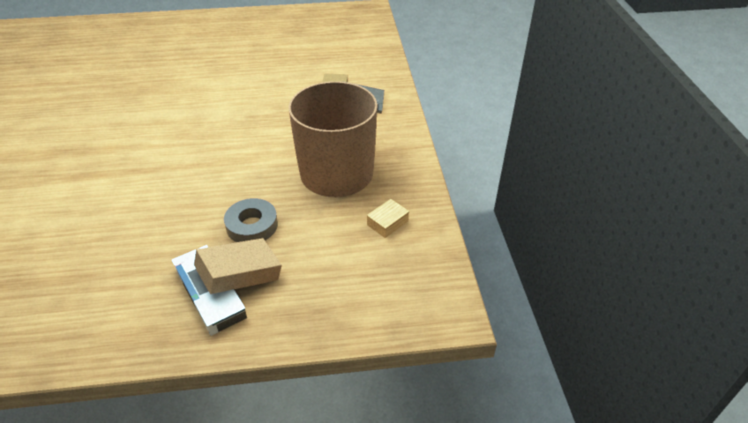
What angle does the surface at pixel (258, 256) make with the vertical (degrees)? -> 71
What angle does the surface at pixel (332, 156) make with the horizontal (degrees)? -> 88
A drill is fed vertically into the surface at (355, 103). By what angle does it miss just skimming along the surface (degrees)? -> 1
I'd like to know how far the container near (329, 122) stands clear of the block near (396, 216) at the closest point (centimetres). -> 5.6
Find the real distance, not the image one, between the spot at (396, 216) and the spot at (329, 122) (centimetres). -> 19.9
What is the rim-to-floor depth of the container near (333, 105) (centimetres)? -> 11.5
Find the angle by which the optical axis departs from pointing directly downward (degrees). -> 46
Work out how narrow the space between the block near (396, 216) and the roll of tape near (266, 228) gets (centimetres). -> 12.4
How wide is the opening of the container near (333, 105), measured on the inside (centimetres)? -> 11.6
